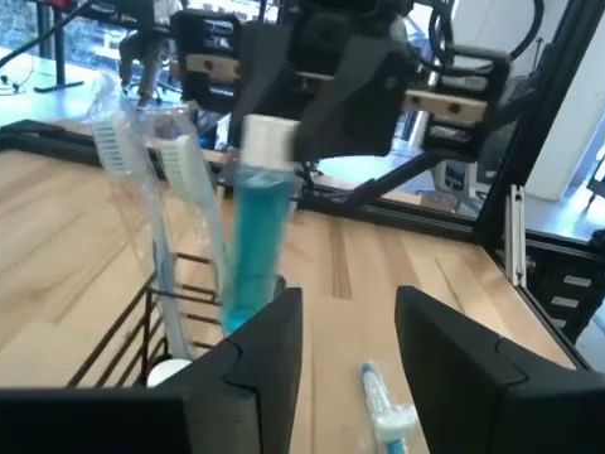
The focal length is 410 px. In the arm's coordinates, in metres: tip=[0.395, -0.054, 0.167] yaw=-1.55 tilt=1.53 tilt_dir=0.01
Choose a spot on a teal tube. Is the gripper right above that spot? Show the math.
Teal tube: pixel (253, 240)
Where the gripper would land: below the picture
Error right in the picture: about -0.034 m
Error up in the picture: about 0.065 m
Picture right, in the arm's axes = (cos(yaw), sin(yaw)) = (cos(-1.55), sin(-1.55)) = (0.021, -1.000)
Picture up, in the arm's axes = (-sin(yaw), cos(yaw)) = (1.000, 0.021)
Move = error right * picture right + error up * picture up = -0.034 * (0.021, -1.000) + 0.065 * (1.000, 0.021) = (0.064, 0.035) m
New position = tip + move = (0.395, -0.054) + (0.064, 0.035) = (0.459, -0.019) m
Distance to move = sqrt(0.064^2 + 0.035^2) = 0.073 m
Lined up (within 0.02 m)? 0.073 >= 0.02, so no
